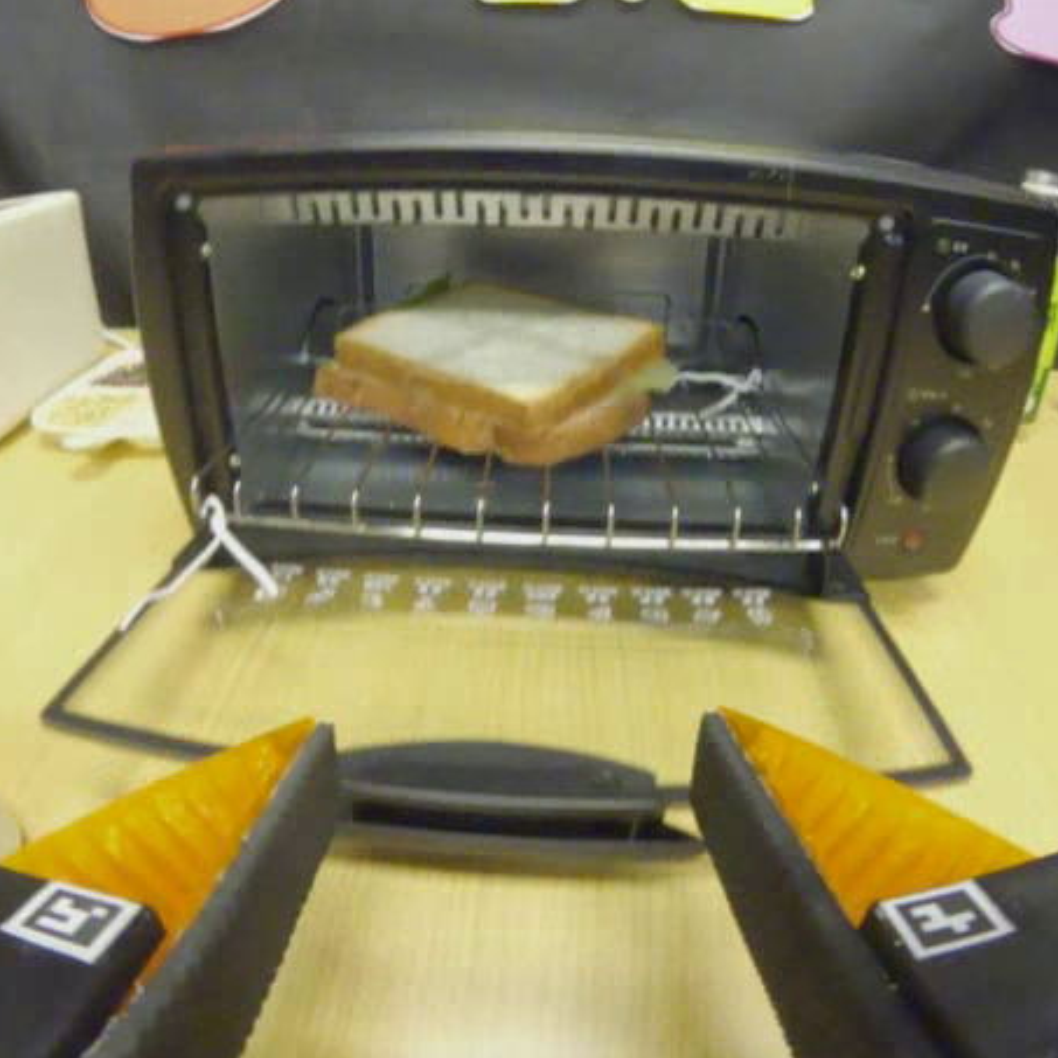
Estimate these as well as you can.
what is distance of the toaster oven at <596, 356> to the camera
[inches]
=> Approximately 10.9 in.
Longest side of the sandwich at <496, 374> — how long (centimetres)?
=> Approximately 12.4 cm.
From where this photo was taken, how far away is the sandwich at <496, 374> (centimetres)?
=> Approximately 26.8 cm.
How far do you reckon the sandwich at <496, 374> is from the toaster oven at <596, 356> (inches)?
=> Approximately 1.5 in.
